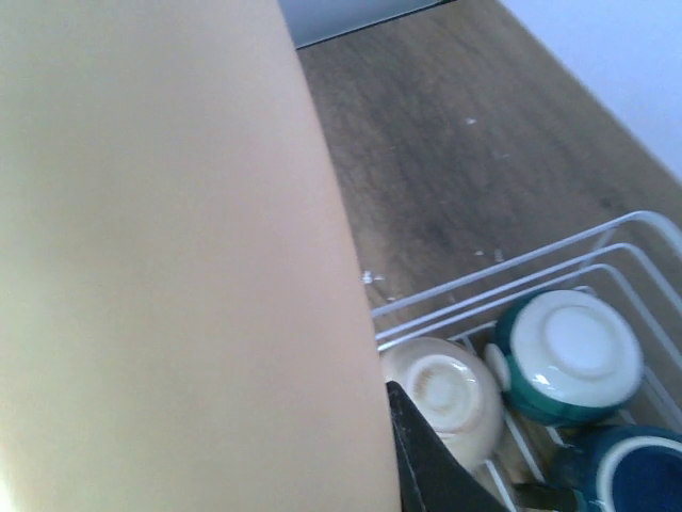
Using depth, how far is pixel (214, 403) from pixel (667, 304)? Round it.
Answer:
My estimate is 48 centimeters.
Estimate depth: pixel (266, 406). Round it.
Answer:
Its depth is about 6 centimeters.
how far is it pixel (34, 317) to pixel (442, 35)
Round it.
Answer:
approx 64 centimeters
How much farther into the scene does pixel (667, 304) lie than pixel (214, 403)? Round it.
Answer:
My estimate is 34 centimeters.
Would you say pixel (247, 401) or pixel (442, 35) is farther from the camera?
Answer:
The more distant is pixel (442, 35).
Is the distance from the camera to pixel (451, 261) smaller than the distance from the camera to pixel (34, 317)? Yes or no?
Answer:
No.
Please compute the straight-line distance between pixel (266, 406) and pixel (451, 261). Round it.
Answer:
It's about 39 centimeters.
